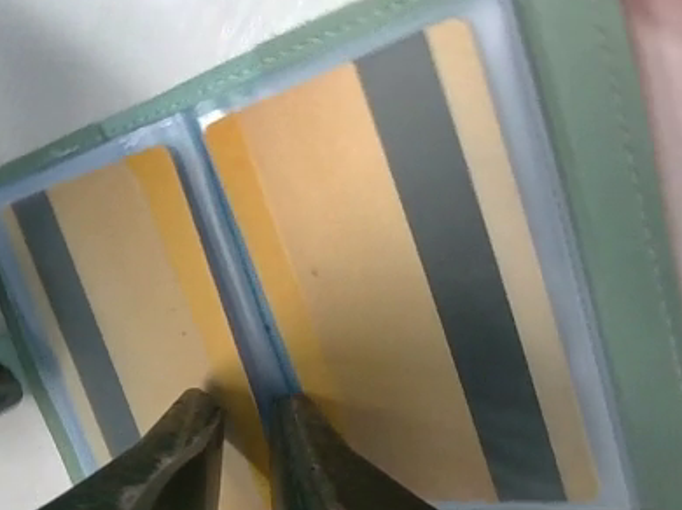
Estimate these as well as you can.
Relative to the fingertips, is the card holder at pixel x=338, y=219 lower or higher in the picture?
higher

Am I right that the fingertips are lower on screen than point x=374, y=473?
no

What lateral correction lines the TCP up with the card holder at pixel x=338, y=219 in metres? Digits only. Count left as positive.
-0.017

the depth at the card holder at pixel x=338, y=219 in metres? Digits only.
0.133

